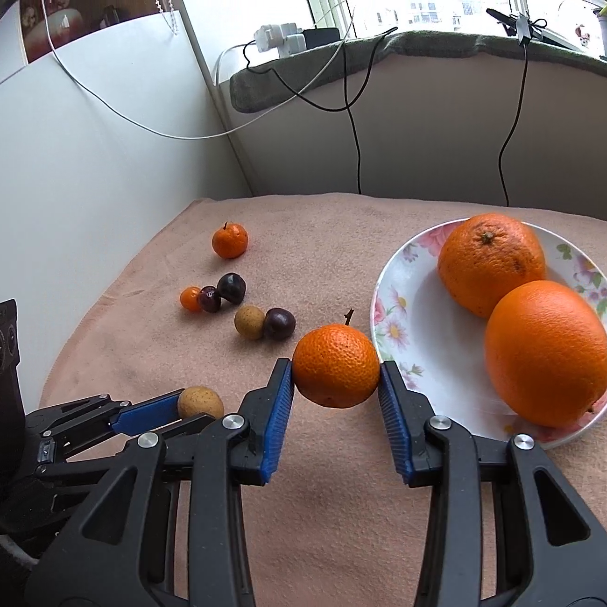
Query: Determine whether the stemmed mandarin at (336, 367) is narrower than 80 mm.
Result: yes
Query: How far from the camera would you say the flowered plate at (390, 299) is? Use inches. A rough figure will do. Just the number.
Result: 7
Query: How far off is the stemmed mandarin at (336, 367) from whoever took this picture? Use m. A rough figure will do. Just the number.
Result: 0.10
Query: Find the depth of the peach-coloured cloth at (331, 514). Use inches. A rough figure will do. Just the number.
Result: 5
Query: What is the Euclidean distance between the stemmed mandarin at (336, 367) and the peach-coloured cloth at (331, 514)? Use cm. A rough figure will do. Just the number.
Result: 9
